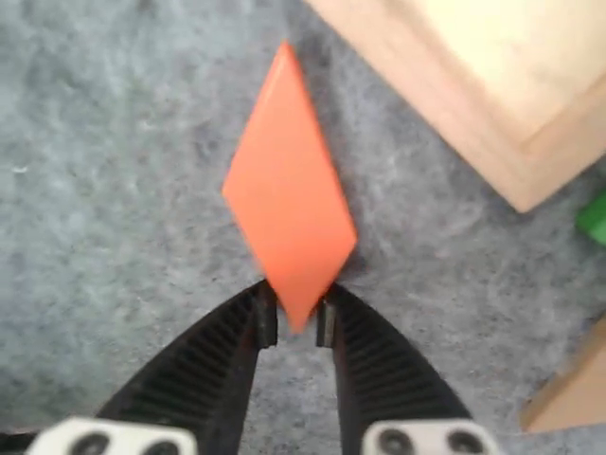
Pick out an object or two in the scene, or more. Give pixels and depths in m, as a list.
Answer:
- orange parallelogram (289, 218): 0.099 m

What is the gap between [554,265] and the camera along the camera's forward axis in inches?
4.44

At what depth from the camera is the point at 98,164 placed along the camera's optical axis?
4.05 inches

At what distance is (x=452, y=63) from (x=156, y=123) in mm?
65

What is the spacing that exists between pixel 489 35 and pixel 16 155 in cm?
10.8

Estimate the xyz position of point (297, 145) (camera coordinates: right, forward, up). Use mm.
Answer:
(0, 90, 16)

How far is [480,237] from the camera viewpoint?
109mm

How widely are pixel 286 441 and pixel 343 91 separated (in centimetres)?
12.0

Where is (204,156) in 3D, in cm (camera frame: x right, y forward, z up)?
(-2.2, 10.2, 1.5)

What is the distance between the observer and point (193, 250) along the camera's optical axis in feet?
0.375

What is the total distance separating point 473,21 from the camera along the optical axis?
8.5cm

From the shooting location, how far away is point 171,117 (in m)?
0.097

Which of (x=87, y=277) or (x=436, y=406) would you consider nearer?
(x=436, y=406)

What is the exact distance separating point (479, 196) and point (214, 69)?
0.068 metres

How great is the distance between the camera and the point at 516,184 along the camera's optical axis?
3.63 inches

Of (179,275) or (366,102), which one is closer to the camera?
(366,102)

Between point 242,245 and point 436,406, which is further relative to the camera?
point 242,245

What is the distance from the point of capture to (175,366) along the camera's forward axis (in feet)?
0.296
